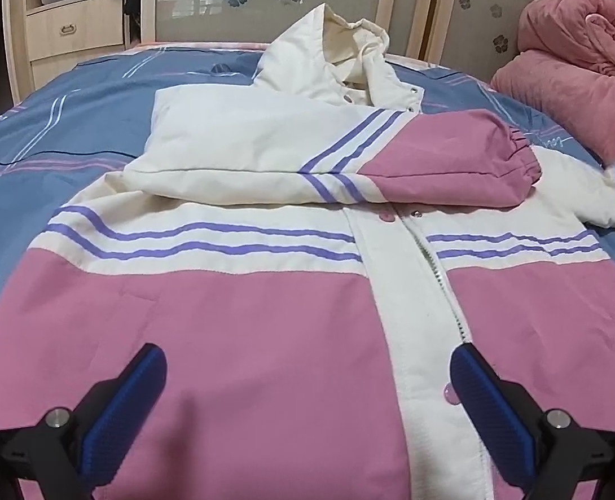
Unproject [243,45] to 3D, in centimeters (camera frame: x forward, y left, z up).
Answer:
(90.9, 19.4, 61.9)

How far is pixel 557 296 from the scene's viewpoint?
0.755ft

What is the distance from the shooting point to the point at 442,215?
0.998 ft

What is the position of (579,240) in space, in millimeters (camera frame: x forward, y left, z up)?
(298, -301, 10)

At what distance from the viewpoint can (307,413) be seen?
15.1cm

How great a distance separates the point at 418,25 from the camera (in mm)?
998

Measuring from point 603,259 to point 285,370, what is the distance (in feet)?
1.174

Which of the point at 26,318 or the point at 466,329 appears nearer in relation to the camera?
the point at 26,318

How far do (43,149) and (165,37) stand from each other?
2.744 feet

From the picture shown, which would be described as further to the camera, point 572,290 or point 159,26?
point 159,26

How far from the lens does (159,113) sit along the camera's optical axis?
0.327 m

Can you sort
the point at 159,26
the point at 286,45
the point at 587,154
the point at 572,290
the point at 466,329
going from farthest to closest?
the point at 159,26 > the point at 587,154 > the point at 286,45 > the point at 572,290 > the point at 466,329

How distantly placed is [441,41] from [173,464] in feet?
4.416

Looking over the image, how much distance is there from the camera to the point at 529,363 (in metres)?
0.194

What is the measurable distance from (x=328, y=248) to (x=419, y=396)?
11.5cm

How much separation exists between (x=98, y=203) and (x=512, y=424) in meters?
0.255

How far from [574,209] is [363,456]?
0.399 meters

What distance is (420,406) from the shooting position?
17.1cm

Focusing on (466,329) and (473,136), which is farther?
(473,136)

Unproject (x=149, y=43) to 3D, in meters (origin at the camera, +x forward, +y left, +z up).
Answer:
(0.896, 0.514, 0.668)

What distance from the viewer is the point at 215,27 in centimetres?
92.3

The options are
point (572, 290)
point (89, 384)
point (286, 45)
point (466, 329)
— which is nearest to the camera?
point (89, 384)

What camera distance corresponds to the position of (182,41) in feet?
3.061
